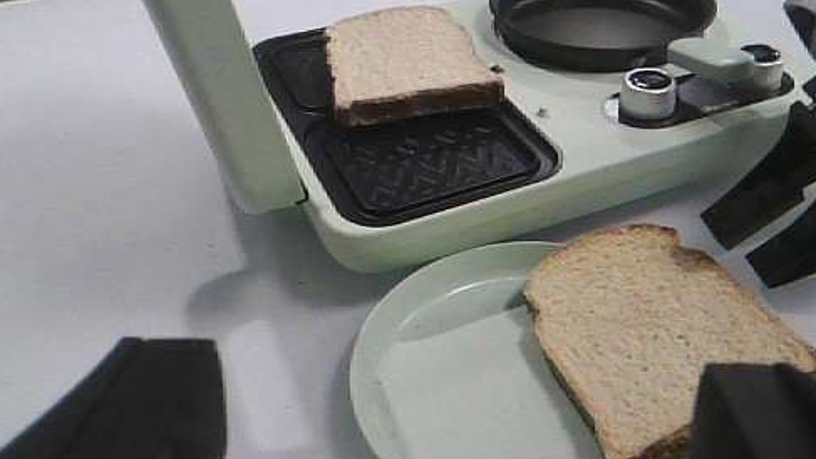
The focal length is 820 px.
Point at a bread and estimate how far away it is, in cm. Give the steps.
Location: (635, 310)
Endpoints: (562, 380), (743, 285)
Apparent span = sqrt((743 - 562)**2 + (380 - 285)**2) = 204 px
Real span ~ 10.7 cm
Distance = focal length * real span / apparent span = 820 * 10.7 / 204 = 43.0 cm
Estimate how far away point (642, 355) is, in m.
0.402
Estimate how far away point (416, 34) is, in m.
0.572
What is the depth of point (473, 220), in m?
0.450
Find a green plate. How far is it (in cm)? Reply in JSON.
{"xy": [464, 412], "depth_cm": 40.2}
